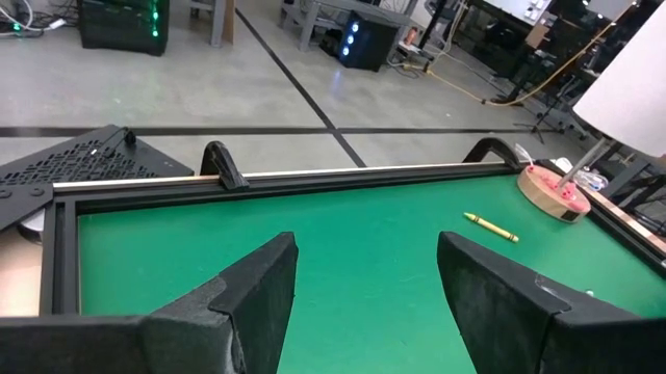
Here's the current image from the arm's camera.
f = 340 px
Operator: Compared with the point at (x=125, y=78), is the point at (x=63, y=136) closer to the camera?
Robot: Yes
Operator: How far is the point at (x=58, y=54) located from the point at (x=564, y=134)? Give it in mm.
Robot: 3316
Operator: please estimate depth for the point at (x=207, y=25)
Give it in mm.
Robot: 1682
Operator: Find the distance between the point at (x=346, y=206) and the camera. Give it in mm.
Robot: 387
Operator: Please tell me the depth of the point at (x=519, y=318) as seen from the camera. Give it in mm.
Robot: 66
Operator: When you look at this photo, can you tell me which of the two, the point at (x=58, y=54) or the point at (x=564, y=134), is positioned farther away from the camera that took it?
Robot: point at (x=564, y=134)
